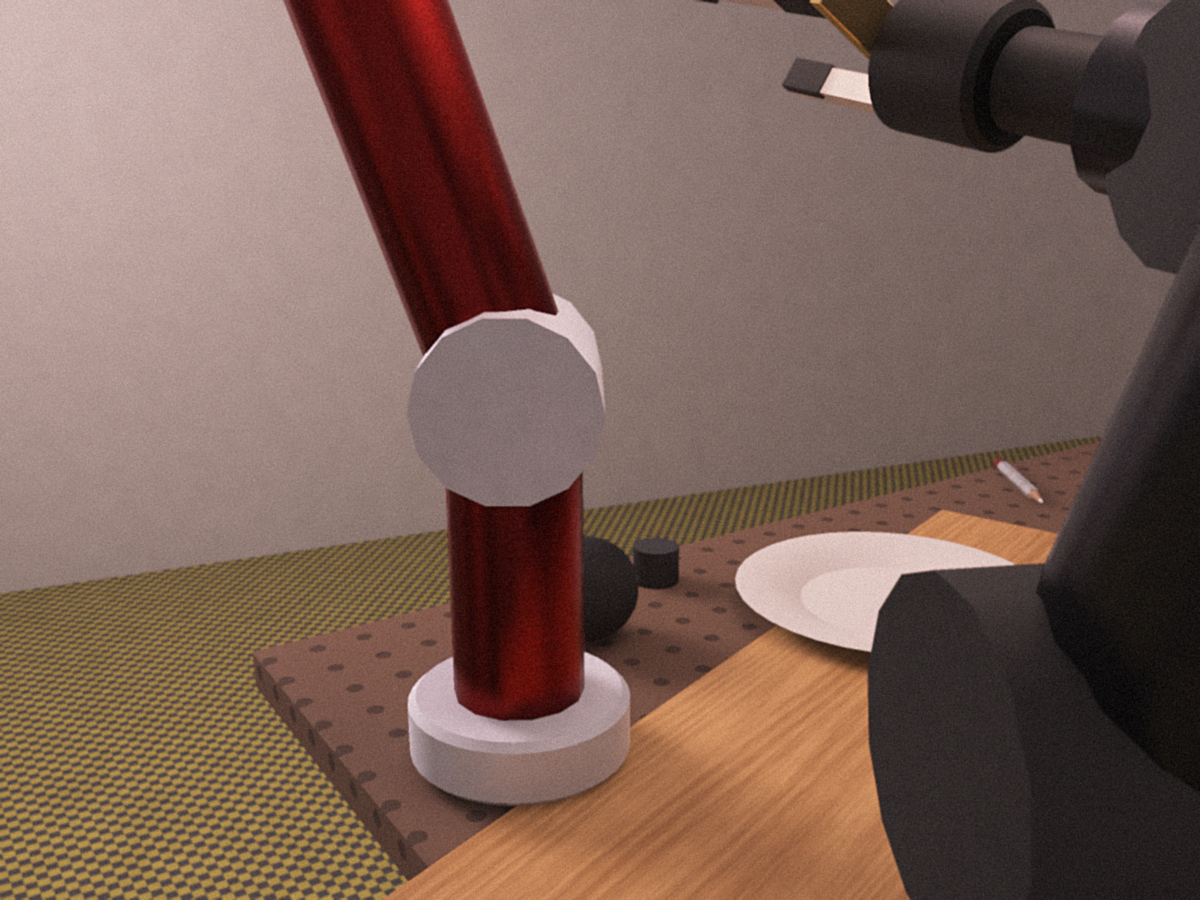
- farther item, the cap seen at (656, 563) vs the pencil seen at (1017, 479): the pencil
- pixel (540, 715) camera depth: 591 mm
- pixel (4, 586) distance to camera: 2971 mm
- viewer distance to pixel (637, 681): 708 mm
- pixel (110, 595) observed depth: 2957 mm
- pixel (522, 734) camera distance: 577 mm
